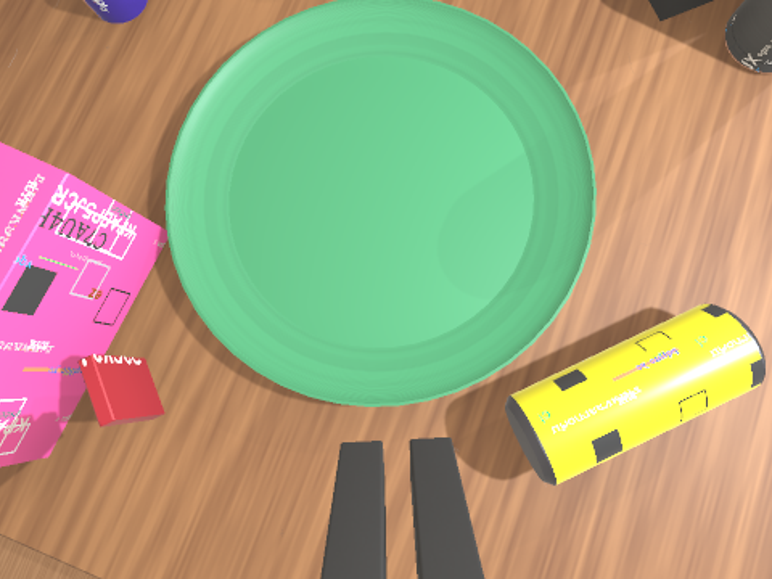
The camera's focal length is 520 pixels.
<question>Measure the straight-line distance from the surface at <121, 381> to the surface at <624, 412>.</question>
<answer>Approximately 27.7 centimeters.</answer>
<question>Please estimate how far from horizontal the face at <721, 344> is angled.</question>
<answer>Approximately 13°.</answer>
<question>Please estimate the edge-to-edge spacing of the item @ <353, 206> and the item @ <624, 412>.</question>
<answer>Approximately 1.6 centimeters.</answer>
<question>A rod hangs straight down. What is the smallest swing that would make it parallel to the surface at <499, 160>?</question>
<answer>Approximately 90°.</answer>
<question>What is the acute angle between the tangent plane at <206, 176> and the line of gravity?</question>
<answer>Approximately 70°.</answer>
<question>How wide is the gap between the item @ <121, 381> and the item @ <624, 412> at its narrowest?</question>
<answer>Approximately 21.1 centimeters.</answer>
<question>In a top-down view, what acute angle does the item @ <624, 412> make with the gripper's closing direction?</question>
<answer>Approximately 22°.</answer>
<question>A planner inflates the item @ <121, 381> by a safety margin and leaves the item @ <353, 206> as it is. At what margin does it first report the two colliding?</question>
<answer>Approximately 4.9 centimeters.</answer>
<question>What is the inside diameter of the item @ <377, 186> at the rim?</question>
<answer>Approximately 27.0 centimeters.</answer>
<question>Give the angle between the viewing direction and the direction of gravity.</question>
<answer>Approximately 11°.</answer>
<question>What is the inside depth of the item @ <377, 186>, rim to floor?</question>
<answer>Approximately 1.5 centimeters.</answer>
